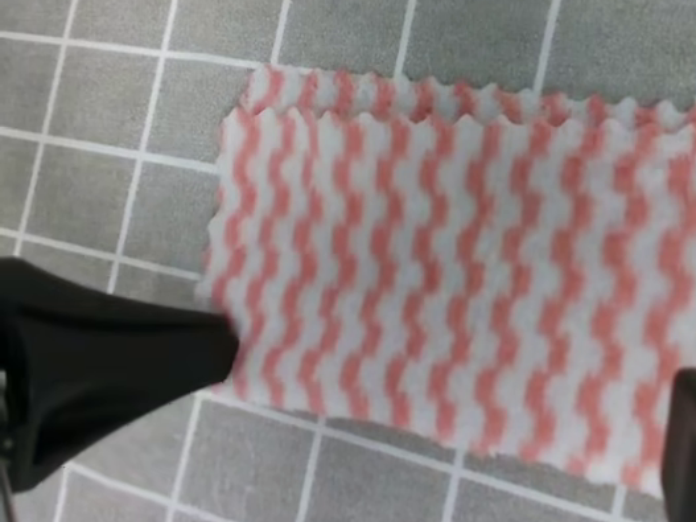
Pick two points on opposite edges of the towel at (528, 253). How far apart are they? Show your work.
Actual size: about 10.9 cm
Edges: (510, 454), (542, 98)
Size in the image = sqrt((542 - 510)^2 + (454 - 98)^2) = 357 px
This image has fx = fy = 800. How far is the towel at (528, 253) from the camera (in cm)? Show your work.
Distance from the camera = focal length * actual size / size in the image = 800 * 10.9 / 357 = 24.4 cm
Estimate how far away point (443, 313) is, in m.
0.252
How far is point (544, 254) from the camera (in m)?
0.243
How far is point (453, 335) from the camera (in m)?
0.250
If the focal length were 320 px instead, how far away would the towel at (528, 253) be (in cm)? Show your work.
Distance from the camera = focal length * actual size / size in the image = 320 * 10.9 / 357 = 9.8 cm
